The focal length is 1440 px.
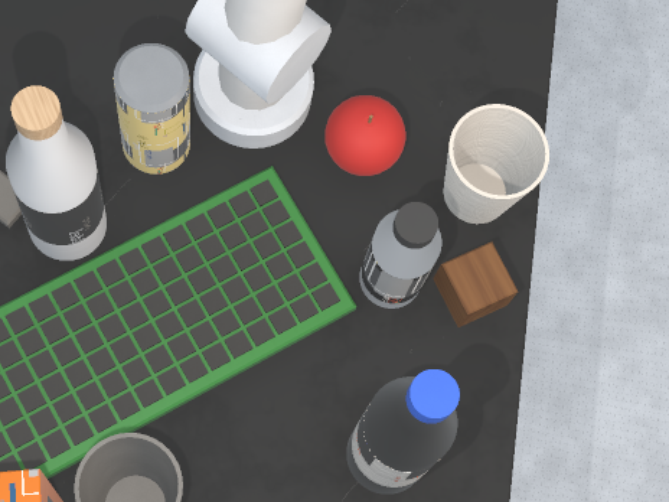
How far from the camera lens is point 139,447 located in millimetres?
978

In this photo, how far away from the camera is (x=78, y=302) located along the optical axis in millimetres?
1074

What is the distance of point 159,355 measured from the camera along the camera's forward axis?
1.065m

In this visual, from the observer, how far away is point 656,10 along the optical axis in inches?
84.53

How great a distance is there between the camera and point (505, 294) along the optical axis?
1076 mm

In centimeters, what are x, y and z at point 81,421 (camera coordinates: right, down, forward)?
(-18.5, 12.5, 104.6)

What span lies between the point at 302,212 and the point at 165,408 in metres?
0.190

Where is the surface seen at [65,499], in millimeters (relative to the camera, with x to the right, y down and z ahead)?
(-196, 181, 1045)

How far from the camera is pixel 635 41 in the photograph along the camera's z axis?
2.129 meters

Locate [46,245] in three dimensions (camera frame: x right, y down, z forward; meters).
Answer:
(-0.214, -0.004, 1.068)

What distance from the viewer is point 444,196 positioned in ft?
3.726

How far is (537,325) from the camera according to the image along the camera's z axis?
1.988m

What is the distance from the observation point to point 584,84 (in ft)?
6.893
